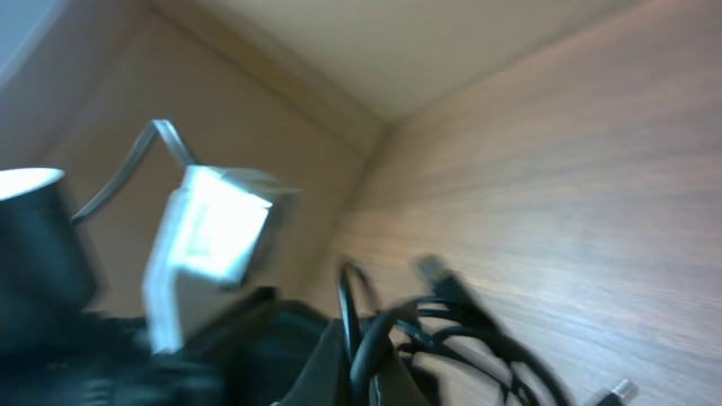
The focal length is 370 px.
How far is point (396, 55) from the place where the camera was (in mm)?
726

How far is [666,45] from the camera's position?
36.3 centimetres

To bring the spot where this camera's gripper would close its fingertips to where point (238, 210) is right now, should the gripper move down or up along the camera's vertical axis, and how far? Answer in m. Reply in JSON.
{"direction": "up", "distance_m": 0.032}

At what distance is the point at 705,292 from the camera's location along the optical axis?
9.31 inches

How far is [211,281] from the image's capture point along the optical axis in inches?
5.26

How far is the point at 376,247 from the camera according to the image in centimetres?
67.2

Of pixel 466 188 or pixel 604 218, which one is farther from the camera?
pixel 466 188

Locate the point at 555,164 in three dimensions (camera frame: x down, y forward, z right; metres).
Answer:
(-0.043, 0.405, 0.221)

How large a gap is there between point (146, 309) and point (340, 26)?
0.726 metres

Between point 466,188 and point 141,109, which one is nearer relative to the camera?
point 466,188

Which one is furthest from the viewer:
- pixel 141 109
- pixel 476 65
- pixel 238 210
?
pixel 141 109

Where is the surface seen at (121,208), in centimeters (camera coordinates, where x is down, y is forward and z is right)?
(1.2, 78.1, -50.7)

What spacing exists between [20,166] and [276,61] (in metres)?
0.576

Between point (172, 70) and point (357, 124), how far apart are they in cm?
44.8

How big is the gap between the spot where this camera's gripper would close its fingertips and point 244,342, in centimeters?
6.4

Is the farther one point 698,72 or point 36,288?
point 698,72

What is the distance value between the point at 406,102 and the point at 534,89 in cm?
37.7

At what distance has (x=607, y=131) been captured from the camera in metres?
0.368

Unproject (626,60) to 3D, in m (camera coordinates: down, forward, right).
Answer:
(-0.155, 0.395, 0.294)

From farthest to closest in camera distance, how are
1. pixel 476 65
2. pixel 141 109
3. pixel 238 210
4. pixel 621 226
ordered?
pixel 141 109 → pixel 476 65 → pixel 621 226 → pixel 238 210

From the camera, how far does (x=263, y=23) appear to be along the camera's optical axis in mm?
830

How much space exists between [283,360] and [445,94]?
2.376 feet

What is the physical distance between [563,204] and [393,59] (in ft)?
1.620

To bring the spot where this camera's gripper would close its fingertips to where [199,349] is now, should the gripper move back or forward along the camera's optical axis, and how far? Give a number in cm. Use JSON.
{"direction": "forward", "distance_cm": 3.7}

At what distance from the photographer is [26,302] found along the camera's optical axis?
141 millimetres

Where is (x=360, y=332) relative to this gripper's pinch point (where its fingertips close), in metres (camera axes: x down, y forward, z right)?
(-0.005, -0.010, 0.001)

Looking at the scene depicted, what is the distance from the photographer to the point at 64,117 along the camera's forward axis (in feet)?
2.482
